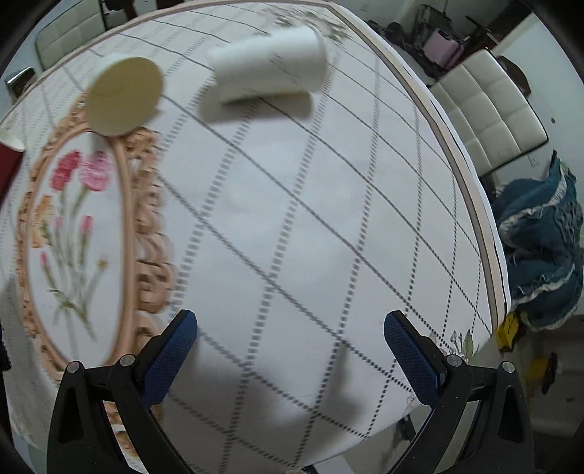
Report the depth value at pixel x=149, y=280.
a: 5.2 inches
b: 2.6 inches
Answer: a: 5.2 inches
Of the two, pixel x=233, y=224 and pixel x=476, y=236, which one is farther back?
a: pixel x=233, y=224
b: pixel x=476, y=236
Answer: b: pixel x=476, y=236
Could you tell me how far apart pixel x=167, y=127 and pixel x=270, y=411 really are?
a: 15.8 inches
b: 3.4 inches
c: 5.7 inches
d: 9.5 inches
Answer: d: 9.5 inches
